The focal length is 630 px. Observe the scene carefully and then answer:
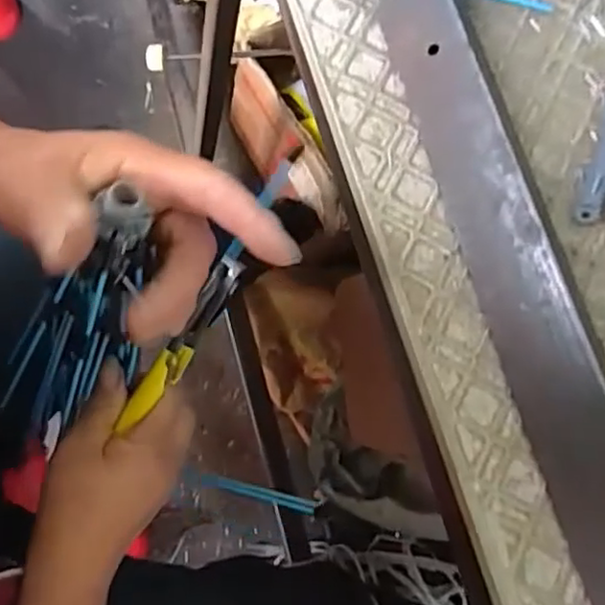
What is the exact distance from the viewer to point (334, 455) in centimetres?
97.1

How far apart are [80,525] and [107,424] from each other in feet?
0.18

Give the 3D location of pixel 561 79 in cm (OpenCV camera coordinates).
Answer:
(12.9, -11.7, 36.4)

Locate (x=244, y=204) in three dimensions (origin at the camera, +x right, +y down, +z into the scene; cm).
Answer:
(-2.4, -3.7, 23.9)

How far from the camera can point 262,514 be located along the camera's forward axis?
1.02m

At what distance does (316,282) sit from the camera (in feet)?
3.86

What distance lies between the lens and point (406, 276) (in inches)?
12.45

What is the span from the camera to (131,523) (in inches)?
12.17

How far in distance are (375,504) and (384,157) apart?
730mm

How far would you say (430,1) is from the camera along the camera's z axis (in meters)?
0.33

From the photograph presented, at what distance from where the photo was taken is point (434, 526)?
97.3cm

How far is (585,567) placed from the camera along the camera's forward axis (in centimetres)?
29.9

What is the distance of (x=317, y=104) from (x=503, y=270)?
12.3 centimetres

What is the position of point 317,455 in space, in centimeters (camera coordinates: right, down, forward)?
(1.2, 22.3, 94.1)

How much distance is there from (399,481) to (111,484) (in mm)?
735

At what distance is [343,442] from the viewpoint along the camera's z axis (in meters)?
0.98
